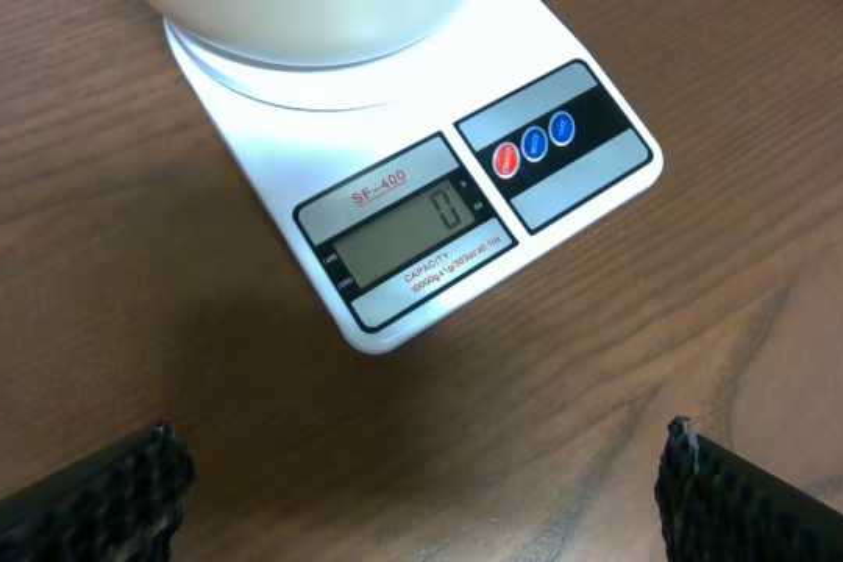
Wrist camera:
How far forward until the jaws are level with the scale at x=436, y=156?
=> 12.8 centimetres
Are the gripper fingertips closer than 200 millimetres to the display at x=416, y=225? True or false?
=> true
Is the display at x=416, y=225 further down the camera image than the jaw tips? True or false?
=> false
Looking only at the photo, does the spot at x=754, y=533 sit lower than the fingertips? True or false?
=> true
